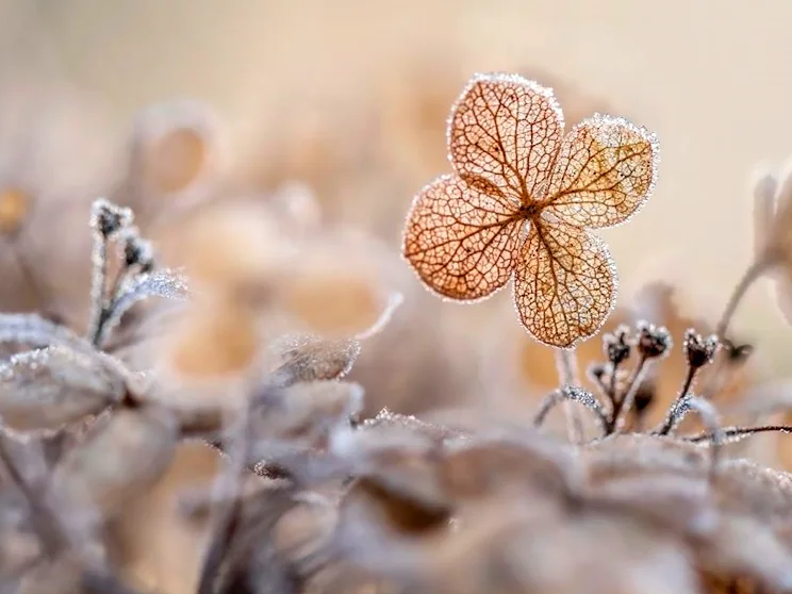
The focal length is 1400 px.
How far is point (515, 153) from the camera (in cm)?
13.7
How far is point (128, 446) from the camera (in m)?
0.12
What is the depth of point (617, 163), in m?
0.14
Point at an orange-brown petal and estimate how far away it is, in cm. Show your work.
Position in the image: (506, 135)
Opposite edges: (495, 73), (517, 202)
Apparent span = √((517 − 495)² + (202 − 73)²) = 131 px
True span ≈ 1.3 cm
Distance from the camera = focal length × true span / apparent span = 1400 × 1.3 / 131 = 13.9 cm
